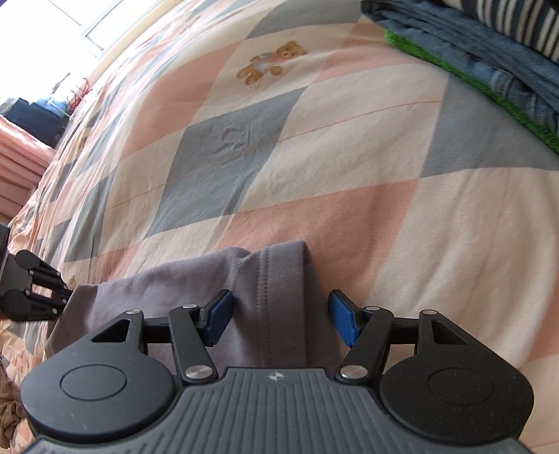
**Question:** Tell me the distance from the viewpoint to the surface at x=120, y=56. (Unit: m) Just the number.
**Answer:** 1.532

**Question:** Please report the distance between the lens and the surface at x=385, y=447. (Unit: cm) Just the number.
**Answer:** 3.3

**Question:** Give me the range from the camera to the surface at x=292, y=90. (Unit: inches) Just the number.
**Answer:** 8.9

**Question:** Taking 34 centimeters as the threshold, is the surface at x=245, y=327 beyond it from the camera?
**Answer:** no

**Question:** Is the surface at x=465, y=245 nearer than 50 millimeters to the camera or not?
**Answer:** no

